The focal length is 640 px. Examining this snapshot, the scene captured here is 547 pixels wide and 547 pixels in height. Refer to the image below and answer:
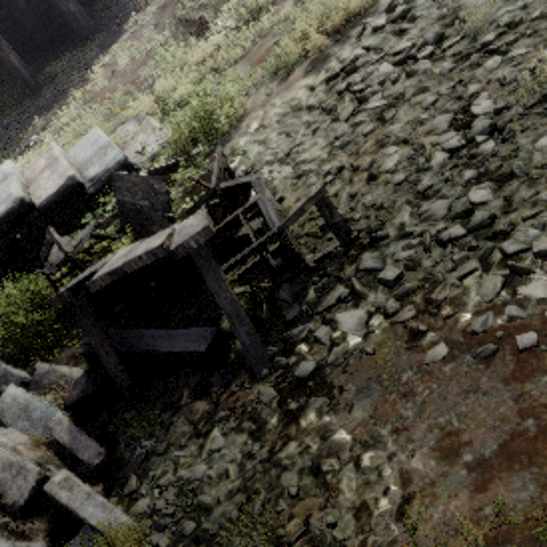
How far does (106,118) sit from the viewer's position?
14.0 metres

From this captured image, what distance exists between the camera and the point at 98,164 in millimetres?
9814

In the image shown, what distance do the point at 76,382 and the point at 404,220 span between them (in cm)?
318

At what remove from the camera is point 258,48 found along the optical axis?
10148mm

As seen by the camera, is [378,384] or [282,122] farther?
[282,122]

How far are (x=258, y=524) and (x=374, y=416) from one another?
101cm

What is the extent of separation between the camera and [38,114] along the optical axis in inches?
664

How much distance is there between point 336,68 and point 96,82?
986 centimetres

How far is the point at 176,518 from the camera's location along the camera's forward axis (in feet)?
13.9

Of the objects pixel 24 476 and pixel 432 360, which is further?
pixel 24 476

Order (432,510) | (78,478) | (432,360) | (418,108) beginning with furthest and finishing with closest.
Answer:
(418,108) → (78,478) → (432,360) → (432,510)

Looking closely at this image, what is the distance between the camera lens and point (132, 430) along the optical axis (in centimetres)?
507

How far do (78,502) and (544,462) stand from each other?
321 cm

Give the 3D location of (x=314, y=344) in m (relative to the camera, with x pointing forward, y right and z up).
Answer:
(4.80, 0.30, -0.57)

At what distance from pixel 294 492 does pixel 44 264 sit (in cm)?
480

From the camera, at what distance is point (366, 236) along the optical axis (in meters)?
5.41

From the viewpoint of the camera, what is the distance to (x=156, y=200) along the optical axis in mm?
7061

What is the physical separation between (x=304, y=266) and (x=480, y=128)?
5.75 ft

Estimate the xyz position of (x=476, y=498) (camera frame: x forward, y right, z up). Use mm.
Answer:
(3235, 1065, -1191)

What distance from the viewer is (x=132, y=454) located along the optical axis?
504cm

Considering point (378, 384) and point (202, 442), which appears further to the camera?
point (202, 442)

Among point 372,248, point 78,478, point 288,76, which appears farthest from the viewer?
point 288,76

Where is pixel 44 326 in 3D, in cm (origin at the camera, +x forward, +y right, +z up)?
(736, -267, -66)
